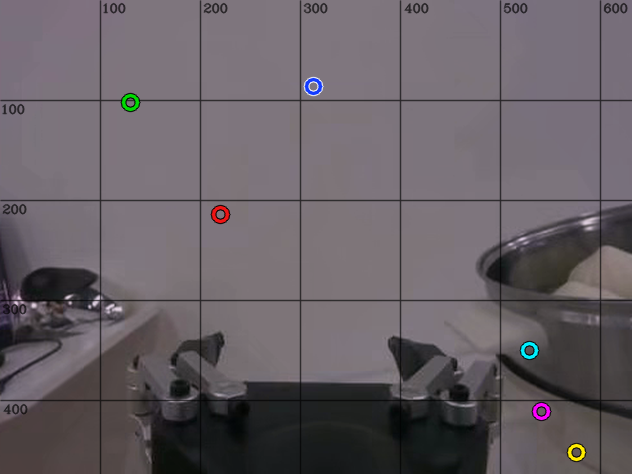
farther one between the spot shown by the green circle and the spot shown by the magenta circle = the spot shown by the green circle
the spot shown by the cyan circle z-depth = 298 mm
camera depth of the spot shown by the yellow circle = 307 mm
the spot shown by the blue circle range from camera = 636 mm
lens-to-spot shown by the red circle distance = 665 mm
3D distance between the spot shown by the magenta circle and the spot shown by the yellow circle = 34 mm
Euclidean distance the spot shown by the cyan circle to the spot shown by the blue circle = 478 mm
